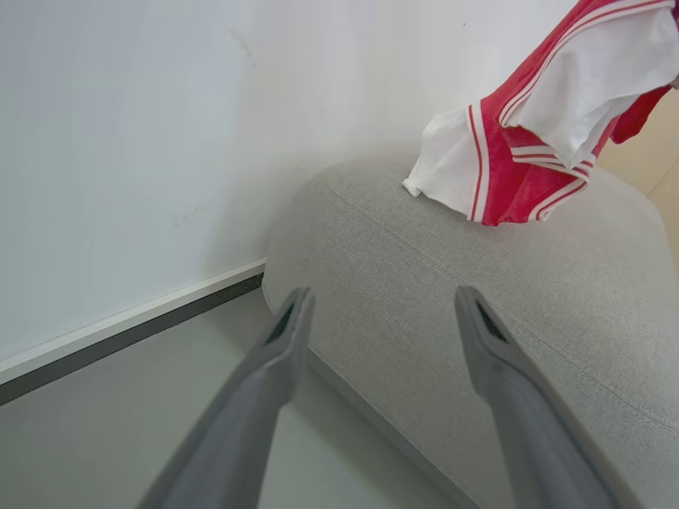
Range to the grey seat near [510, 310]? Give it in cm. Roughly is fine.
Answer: The grey seat near [510, 310] sits about 35 cm away.
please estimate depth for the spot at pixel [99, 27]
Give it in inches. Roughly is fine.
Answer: I'd estimate 13 in.
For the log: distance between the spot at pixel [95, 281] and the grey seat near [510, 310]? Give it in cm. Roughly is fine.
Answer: 51 cm
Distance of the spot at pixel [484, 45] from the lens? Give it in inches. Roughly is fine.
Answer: About 34 in.
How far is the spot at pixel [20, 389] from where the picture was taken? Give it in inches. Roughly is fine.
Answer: The depth is 18 in.
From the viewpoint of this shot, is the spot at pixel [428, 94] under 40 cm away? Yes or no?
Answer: no
